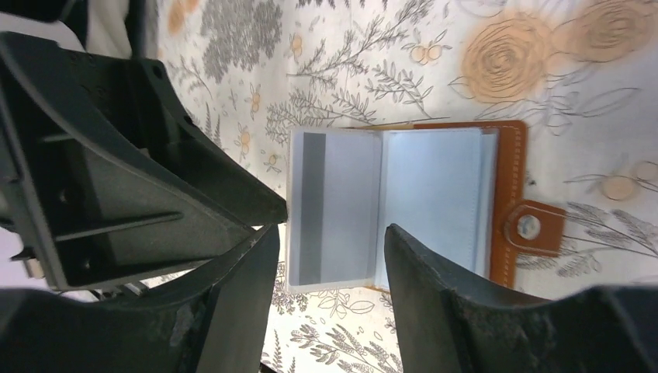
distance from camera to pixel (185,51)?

The depth is 36.8 centimeters.

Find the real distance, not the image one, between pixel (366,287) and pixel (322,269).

Around 4.7 centimeters.

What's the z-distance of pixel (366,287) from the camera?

The depth is 21.9 centimeters.

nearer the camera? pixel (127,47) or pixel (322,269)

I'd say pixel (322,269).

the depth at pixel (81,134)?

Pixel (81,134) sits about 12.4 centimeters away.

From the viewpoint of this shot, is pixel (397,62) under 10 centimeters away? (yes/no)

No

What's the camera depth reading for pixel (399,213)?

Around 19.3 centimeters.

